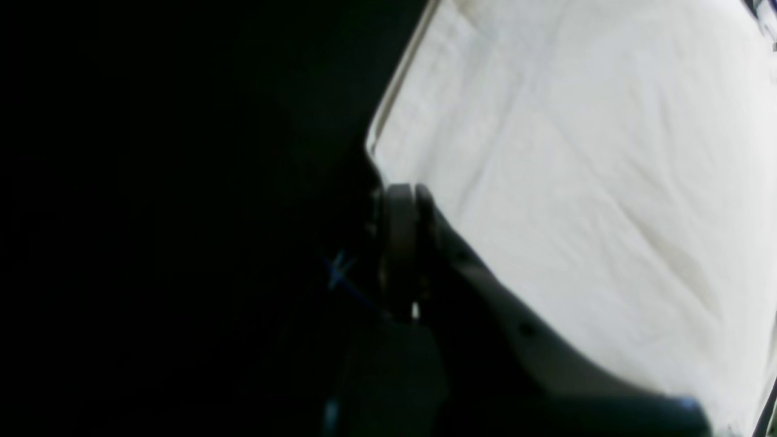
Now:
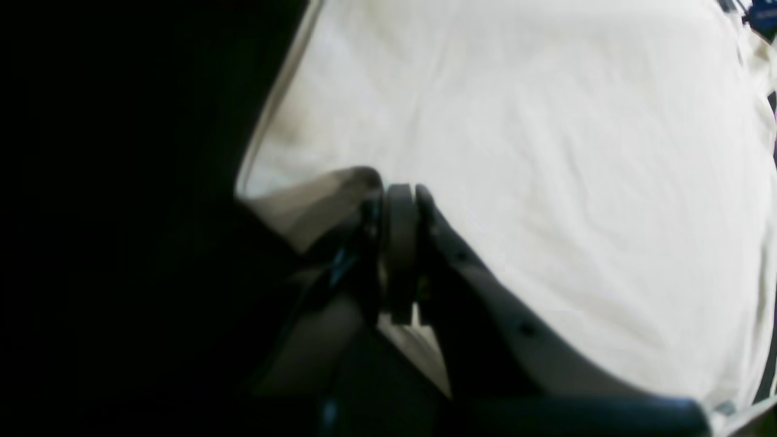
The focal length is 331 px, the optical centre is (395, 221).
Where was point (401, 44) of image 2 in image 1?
out of view
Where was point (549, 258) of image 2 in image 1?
[644, 194]
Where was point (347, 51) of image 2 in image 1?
out of view
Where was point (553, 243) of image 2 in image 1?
[648, 182]
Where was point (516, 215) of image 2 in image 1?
[622, 144]
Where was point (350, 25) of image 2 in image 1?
out of view
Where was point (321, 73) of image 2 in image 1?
out of view
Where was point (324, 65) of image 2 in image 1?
out of view
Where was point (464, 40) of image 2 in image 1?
out of view
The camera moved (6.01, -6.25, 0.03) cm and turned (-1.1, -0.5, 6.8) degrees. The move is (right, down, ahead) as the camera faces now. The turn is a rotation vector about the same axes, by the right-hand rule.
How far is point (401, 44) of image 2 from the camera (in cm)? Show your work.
Match in image 1: out of view, so can't triangulate
Estimated depth: about 16.2 cm
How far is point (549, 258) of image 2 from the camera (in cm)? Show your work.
Match in image 1: (644, 194)
Lens distortion: small
Corrected for the turn = (644, 194) rotated by (1.1, 0.5, -6.8) degrees = (644, 158)
Disparity in y = 158 - 258 = -100 px
Pixels from centre = 158 - 221 = -63 px
Depth = (focal length * move down - pixels from centre * move ahead) / disparity = (331 * (-6.25) - (-63) * 0.03) / (-100) = (-2068.75 - (-1.89)) / (-100) = -2066.86 / (-100) = 20.7 cm
